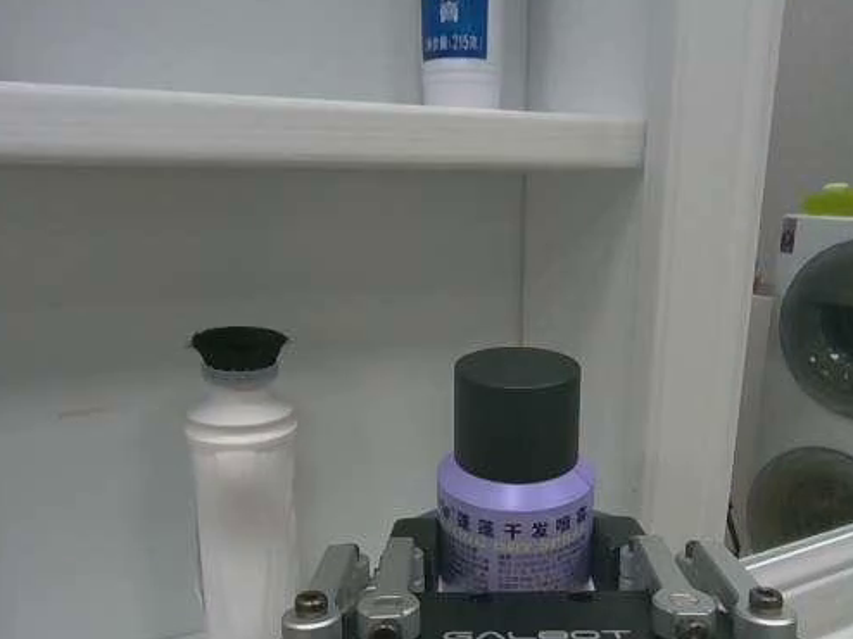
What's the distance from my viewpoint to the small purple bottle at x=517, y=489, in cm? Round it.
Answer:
18 centimeters
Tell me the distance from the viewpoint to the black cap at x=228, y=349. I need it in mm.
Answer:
248 millimeters
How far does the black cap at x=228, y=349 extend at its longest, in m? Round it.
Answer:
0.03 meters
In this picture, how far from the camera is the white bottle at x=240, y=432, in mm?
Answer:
247 millimeters
